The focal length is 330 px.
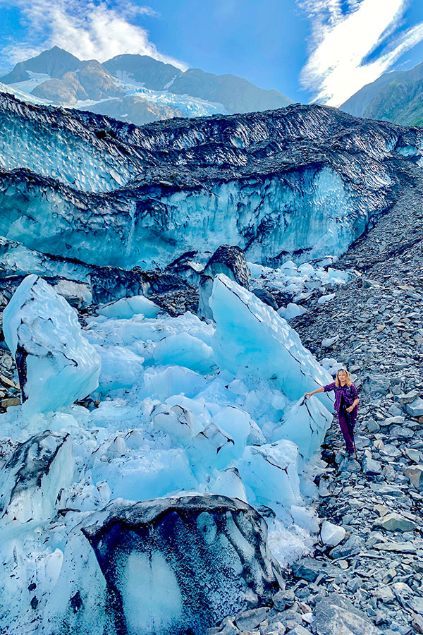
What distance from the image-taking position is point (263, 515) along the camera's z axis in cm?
272

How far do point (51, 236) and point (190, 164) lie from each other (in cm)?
810

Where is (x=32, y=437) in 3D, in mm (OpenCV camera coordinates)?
(-1582, 1064, 2943)

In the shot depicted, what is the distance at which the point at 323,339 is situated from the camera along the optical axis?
618 centimetres

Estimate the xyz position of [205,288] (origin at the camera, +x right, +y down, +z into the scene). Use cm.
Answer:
(-16, -76, 862)

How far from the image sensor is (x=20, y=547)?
2154 mm

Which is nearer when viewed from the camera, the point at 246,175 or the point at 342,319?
the point at 342,319

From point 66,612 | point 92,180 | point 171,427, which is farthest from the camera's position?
point 92,180

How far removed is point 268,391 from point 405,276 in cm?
469

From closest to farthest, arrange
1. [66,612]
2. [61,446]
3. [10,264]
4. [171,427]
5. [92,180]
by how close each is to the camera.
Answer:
[66,612], [61,446], [171,427], [10,264], [92,180]

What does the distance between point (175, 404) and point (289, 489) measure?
64.1 inches

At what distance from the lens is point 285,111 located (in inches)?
864

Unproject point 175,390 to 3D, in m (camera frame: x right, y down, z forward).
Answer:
(-0.52, 1.04, 4.76)

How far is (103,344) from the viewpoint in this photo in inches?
252

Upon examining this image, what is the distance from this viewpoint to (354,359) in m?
4.85

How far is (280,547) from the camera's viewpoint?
2332 mm

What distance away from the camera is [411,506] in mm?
2496

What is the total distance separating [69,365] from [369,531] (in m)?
3.41

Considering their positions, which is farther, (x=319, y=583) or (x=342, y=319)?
(x=342, y=319)

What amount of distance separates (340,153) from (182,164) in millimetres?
7919

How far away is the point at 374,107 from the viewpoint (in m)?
72.2

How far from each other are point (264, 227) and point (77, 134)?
812 centimetres

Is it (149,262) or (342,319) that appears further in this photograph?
(149,262)
